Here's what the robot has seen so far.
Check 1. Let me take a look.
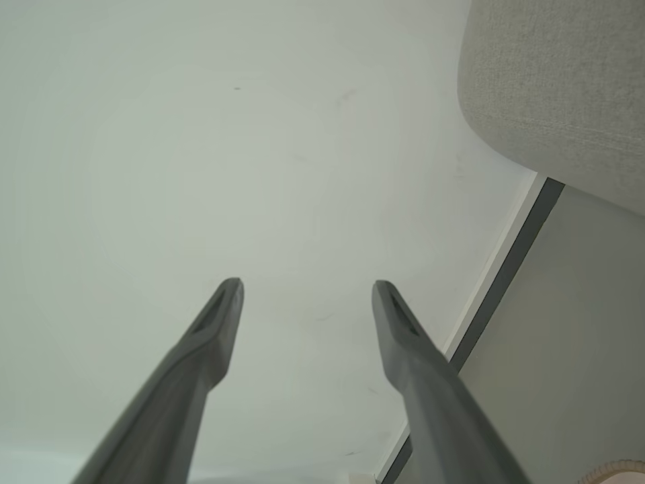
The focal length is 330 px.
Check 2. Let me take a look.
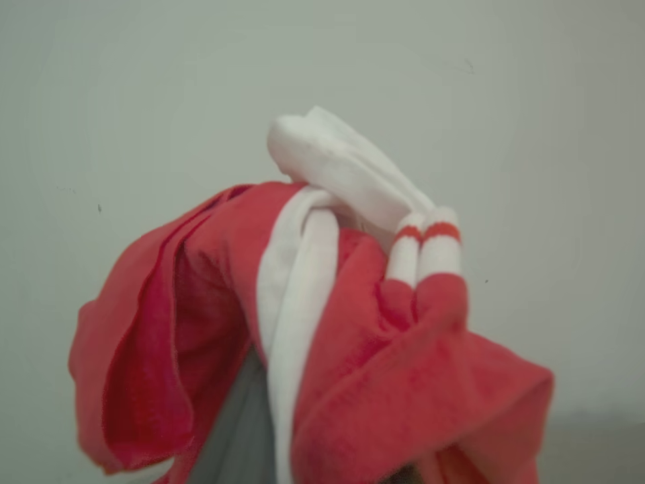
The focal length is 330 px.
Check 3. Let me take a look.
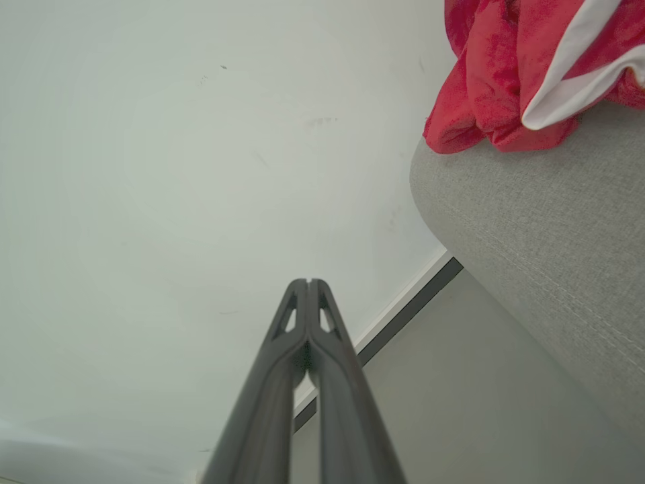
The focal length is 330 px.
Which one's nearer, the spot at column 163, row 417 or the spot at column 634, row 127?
the spot at column 634, row 127
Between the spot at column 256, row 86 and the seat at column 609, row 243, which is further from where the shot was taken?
the spot at column 256, row 86
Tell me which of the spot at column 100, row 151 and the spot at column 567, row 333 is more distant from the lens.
the spot at column 100, row 151
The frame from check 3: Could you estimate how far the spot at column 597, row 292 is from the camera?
approximately 18.5 centimetres
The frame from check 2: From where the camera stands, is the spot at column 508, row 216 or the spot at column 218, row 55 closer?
the spot at column 218, row 55
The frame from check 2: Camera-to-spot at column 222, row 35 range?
approximately 36.5 centimetres
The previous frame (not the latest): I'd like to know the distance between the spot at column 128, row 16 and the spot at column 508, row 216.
approximately 51.9 centimetres
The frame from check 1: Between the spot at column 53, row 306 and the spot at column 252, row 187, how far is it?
approximately 49.6 centimetres
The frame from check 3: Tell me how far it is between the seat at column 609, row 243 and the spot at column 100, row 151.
approximately 64.1 centimetres
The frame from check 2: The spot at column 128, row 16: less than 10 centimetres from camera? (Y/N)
N
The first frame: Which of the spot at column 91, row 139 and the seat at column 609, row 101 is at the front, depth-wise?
the seat at column 609, row 101
